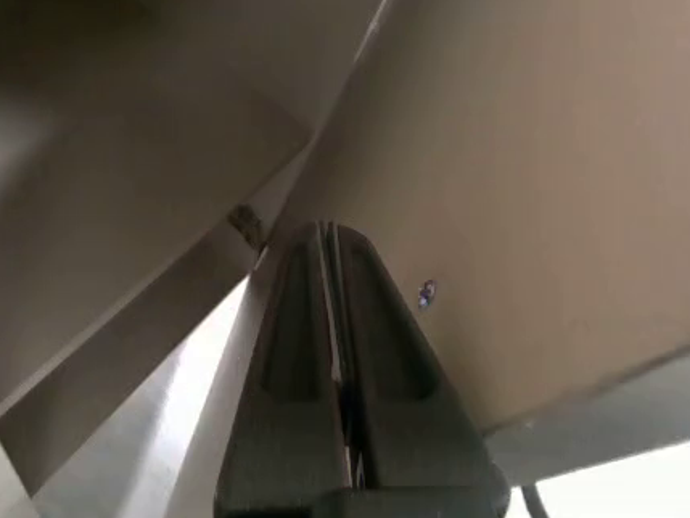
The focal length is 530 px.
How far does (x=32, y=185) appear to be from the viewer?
313 mm

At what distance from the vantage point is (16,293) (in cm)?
27.7

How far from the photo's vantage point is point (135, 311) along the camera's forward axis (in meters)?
0.563

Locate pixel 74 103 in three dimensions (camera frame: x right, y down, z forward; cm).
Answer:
(-19.6, -11.3, 36.1)

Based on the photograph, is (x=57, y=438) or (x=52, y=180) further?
(x=57, y=438)

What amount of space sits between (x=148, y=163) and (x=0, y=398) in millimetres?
187

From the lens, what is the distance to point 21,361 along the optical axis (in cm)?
26.2

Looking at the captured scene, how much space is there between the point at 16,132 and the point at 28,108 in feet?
0.079

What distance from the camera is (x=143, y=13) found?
0.442 meters

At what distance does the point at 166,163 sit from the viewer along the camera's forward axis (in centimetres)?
37.7

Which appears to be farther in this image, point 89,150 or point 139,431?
point 139,431

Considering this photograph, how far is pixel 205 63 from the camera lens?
449 mm

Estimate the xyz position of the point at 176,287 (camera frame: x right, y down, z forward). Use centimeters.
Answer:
(-19.9, 3.3, 60.0)

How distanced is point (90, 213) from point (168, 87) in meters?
0.142

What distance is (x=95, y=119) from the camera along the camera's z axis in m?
0.363

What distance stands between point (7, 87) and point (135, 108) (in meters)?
0.088

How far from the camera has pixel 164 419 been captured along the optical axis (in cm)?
63.0

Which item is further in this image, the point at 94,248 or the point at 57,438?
the point at 57,438

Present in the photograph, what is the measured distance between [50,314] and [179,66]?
0.246 meters

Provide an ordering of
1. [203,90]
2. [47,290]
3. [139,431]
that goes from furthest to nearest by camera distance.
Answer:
[139,431] → [203,90] → [47,290]

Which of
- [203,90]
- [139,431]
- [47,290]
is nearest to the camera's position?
[47,290]

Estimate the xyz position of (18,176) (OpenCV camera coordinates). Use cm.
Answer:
(-20.7, -5.3, 31.1)

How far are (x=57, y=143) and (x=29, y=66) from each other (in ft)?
0.244
